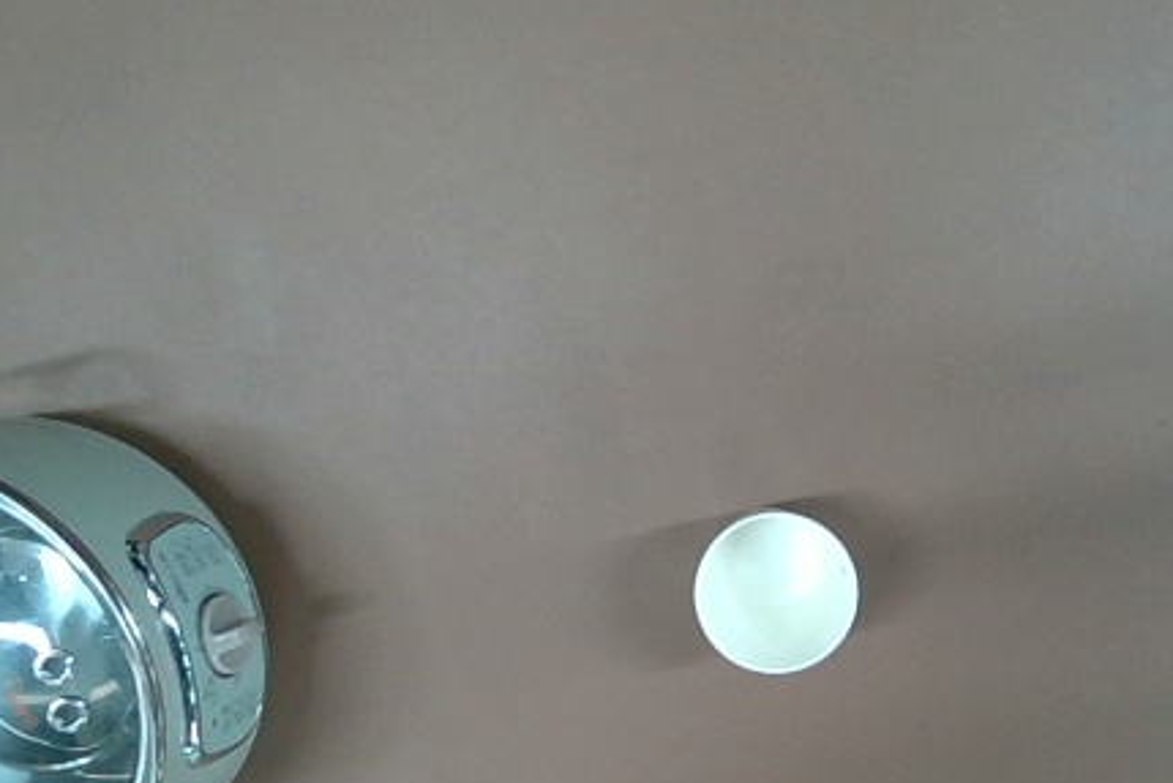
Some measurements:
Moving the cup @ (773, 593) toward the pot @ (23, 642): is that a move to the left or to the right in this view?
a. right
b. left
b.
Is the width of the cup @ (773, 593) small enough for fingers that open to 2.4 in?
a. No
b. Yes
a.
